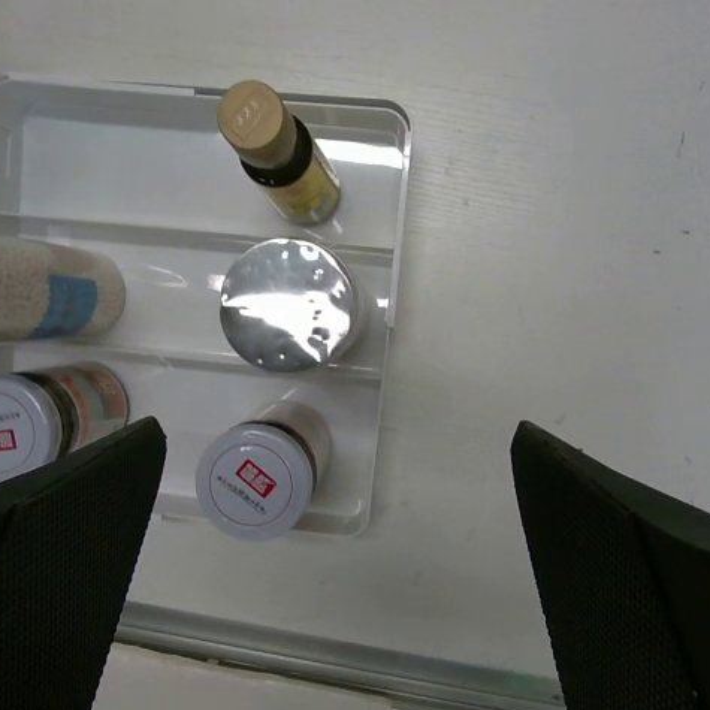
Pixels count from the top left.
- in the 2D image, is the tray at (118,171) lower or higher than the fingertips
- higher
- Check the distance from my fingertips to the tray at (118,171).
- roughly 0.326 metres
